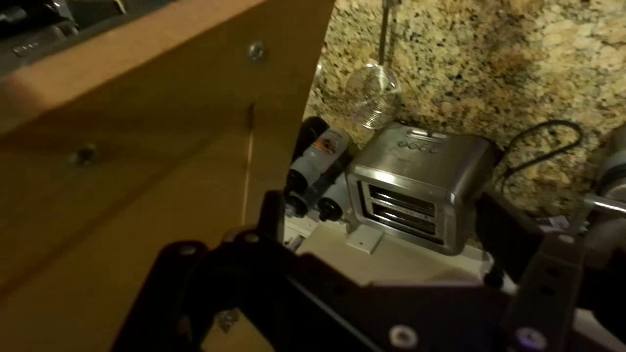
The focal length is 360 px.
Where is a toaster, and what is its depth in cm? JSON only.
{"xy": [418, 174], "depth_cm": 70.5}
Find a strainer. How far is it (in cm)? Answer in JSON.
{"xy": [372, 87], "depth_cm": 84.0}
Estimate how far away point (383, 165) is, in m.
0.747
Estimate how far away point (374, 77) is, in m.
0.819
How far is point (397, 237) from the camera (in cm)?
88.8
